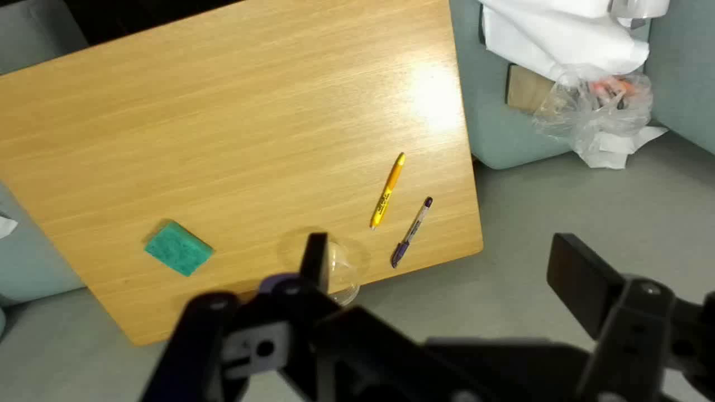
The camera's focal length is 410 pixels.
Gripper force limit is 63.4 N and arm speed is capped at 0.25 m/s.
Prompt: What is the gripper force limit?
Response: The gripper force limit is 63.4 N.

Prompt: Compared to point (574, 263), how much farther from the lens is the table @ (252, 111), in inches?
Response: Approximately 16.1 inches.

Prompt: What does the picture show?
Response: A robot's gripper is seen above a light wooden table holding a green sponge-like item, two pens and a clear object, with a plastic bag and white material off to the side.

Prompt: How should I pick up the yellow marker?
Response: Grip it gently across the middle of its barrel so it doesn't roll away.

